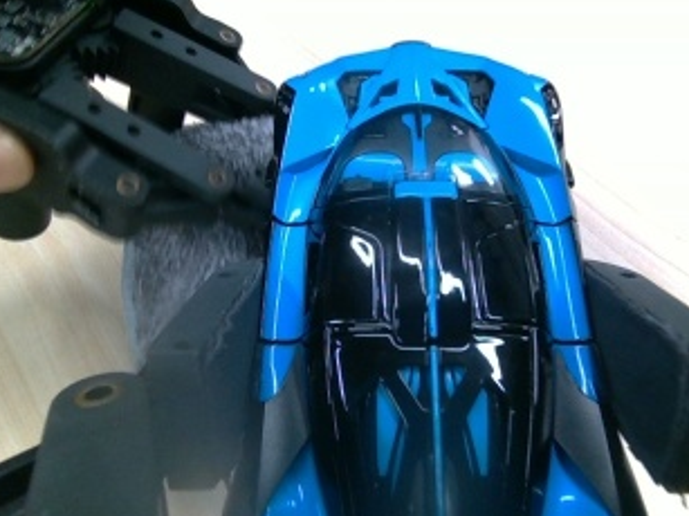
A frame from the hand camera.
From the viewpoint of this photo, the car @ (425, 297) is 7.6 cm away.
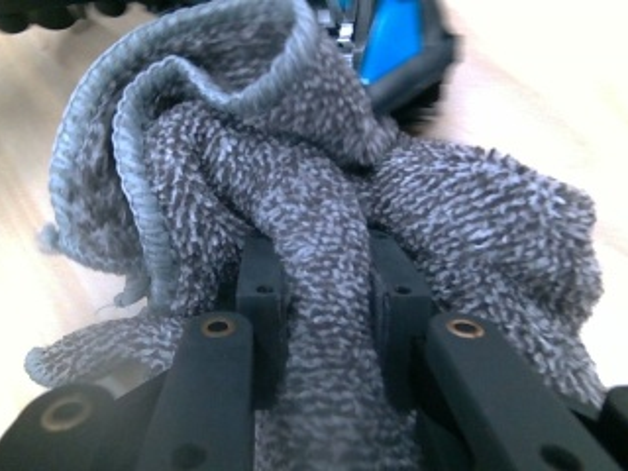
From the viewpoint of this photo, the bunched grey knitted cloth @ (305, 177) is 8.7 cm away.
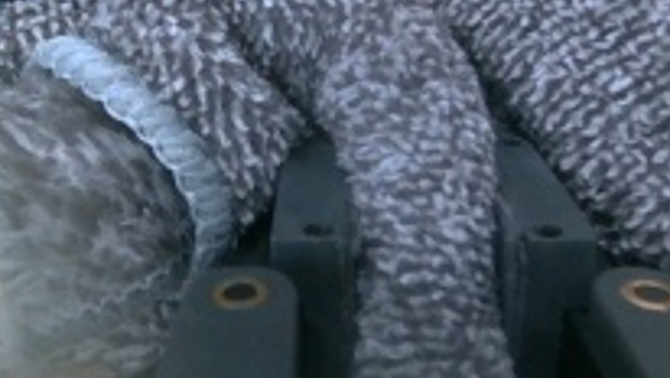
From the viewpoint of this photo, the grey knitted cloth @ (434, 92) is 8.1 cm away.
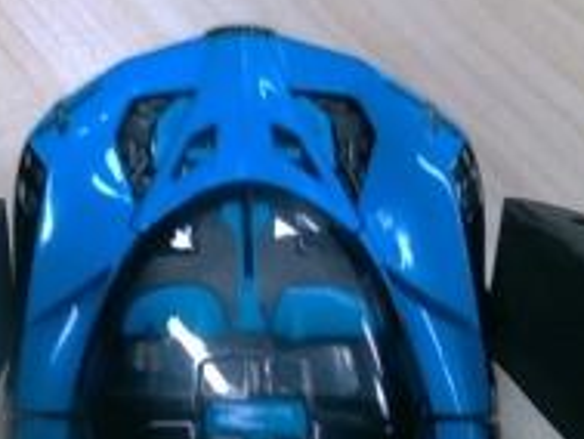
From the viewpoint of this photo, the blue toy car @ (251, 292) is 7.7 cm away.
